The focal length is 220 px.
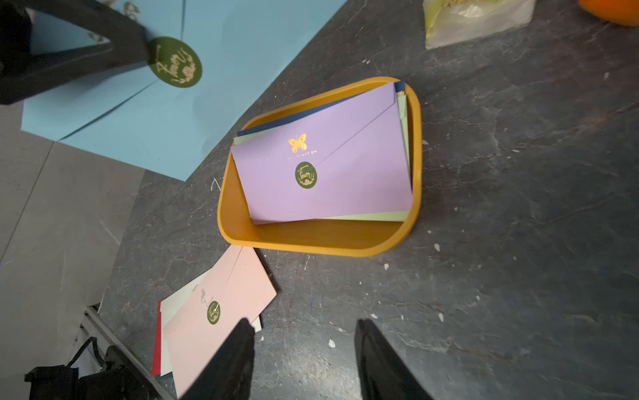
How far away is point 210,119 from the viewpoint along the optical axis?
165 millimetres

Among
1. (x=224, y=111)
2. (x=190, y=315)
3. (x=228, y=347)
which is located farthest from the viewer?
(x=190, y=315)

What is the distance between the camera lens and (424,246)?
21.6 centimetres

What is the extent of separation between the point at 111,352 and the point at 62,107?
1.732 ft

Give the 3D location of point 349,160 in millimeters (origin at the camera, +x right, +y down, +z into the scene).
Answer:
(41, -37, 222)

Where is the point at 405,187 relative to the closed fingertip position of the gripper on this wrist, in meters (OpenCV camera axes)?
(0.088, -0.062, 0.107)

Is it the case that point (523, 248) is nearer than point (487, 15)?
Yes

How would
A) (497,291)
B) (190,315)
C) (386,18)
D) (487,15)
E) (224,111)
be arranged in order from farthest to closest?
(190,315)
(386,18)
(487,15)
(497,291)
(224,111)

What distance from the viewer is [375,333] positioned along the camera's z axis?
0.09 metres

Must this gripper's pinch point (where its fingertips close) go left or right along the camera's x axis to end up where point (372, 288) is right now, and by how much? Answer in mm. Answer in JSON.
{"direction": "right", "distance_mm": 66}

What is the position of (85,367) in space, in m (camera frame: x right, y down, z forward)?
(-0.492, 0.345, 0.494)

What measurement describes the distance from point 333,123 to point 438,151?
0.373 feet

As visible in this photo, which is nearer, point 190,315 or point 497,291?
point 497,291

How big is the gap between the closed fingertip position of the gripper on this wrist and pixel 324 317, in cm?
17.3

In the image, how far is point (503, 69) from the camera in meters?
0.22

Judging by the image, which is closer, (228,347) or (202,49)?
(228,347)

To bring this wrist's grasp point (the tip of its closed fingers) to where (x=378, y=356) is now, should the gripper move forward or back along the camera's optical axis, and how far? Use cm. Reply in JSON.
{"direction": "back", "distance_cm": 2.6}

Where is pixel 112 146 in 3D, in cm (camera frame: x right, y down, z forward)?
(-14.8, -3.8, 16.9)

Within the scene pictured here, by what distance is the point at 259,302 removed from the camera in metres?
0.30

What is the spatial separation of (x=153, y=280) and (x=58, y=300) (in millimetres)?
337

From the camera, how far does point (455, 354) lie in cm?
18.5

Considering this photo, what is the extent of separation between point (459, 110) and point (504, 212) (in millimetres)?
104

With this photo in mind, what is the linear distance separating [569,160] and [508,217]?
59 millimetres

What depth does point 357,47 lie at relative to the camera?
12.91 inches

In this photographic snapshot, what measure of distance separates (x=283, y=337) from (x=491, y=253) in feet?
0.76

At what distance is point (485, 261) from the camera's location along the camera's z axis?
190mm

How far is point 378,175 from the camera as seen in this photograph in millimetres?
212
